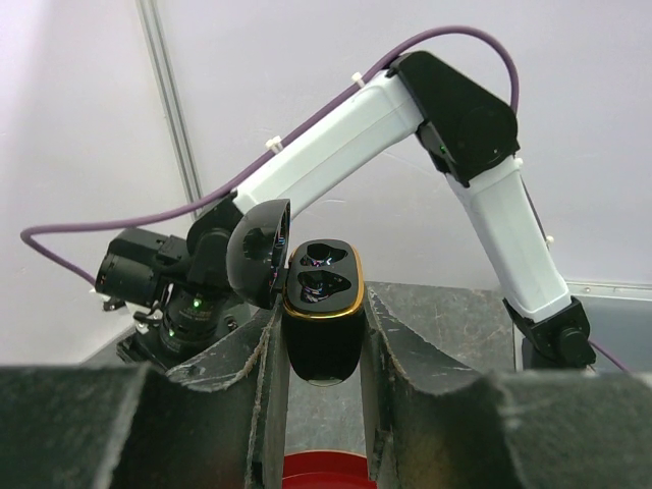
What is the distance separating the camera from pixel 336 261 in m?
0.131

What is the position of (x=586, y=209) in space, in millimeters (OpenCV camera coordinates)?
(452, -65, 702)

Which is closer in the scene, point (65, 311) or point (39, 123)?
point (39, 123)

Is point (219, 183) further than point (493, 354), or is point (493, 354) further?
point (219, 183)

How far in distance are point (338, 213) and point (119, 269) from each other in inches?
21.77

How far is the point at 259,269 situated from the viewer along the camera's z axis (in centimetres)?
10.7

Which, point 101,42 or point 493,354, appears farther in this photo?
point 101,42

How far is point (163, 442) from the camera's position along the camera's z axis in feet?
0.123

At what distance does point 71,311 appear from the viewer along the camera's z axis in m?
0.717

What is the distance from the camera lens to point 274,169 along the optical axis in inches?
13.65

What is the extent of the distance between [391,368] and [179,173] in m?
0.972

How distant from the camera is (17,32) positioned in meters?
0.619

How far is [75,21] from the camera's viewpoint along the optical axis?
0.701m

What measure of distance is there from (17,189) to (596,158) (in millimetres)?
950

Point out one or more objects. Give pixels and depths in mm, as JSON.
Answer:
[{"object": "open black charging case", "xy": [324, 297], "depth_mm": 115}]

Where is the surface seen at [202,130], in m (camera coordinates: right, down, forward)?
(-0.298, -0.265, 0.913)

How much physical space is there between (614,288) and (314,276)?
2.587 ft

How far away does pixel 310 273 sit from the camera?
0.122 m
